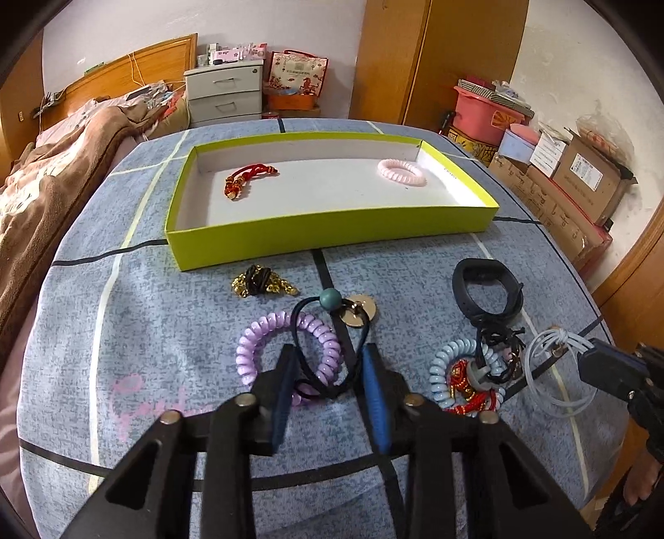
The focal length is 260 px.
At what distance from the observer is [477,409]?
10.7 centimetres

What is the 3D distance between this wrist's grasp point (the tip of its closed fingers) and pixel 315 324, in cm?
1.7

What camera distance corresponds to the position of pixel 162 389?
0.346 ft

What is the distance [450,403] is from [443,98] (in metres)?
1.221

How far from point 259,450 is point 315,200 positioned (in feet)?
0.630

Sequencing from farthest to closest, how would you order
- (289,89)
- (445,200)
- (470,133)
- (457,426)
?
(289,89) > (470,133) > (445,200) > (457,426)

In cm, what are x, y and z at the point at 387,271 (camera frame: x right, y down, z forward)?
(4.0, -0.9, 16.9)

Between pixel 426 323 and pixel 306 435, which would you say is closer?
pixel 306 435

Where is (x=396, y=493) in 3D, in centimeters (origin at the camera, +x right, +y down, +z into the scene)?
(3.2, 9.6, 8.5)

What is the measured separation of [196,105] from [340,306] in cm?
136.7

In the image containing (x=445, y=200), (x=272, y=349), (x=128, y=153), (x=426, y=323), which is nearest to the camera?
(x=272, y=349)

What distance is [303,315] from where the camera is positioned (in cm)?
14.0

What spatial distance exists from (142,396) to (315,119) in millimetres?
432

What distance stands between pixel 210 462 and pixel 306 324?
3.68 inches

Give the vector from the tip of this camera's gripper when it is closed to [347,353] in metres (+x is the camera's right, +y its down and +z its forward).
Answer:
(0.010, 0.001, 0.001)

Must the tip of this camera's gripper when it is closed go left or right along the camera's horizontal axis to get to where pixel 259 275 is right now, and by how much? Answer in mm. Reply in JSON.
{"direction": "left", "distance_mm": 40}

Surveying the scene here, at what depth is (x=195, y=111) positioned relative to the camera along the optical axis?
3.079 ft

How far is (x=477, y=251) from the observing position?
20.1cm

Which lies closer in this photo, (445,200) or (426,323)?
(426,323)

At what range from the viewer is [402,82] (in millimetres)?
815

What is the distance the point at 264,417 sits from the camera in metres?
0.071

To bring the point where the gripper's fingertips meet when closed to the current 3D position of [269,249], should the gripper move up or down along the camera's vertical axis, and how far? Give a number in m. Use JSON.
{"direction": "up", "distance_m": 0.058}

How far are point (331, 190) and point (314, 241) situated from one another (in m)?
0.081

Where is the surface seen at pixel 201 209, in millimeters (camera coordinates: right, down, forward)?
(-107, -65, 192)

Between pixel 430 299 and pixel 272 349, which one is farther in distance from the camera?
pixel 430 299

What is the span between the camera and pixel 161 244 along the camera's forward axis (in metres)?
0.163

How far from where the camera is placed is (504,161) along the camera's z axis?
57.1cm
